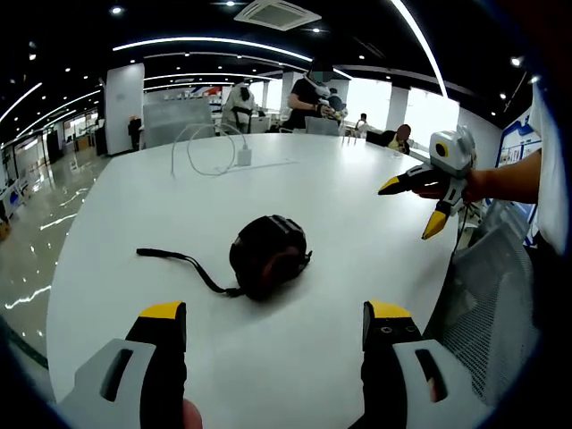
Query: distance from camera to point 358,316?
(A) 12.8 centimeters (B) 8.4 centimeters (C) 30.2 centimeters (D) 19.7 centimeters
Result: (D) 19.7 centimeters
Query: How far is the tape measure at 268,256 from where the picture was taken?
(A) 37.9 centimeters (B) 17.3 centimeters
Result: (B) 17.3 centimeters
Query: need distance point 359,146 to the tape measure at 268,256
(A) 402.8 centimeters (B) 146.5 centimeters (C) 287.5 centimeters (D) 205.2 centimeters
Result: (B) 146.5 centimeters
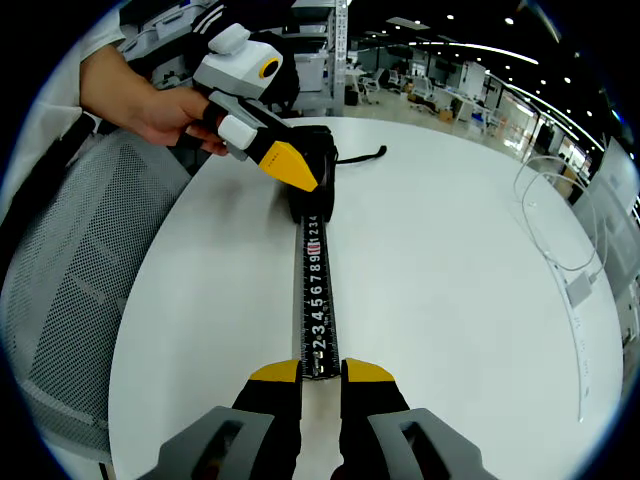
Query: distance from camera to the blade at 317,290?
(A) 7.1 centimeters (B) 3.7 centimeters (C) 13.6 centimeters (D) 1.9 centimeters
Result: (C) 13.6 centimeters
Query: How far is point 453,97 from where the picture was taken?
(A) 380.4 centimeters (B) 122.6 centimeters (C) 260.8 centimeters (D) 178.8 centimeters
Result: (C) 260.8 centimeters
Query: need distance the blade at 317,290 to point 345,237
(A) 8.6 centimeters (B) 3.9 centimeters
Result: (A) 8.6 centimeters
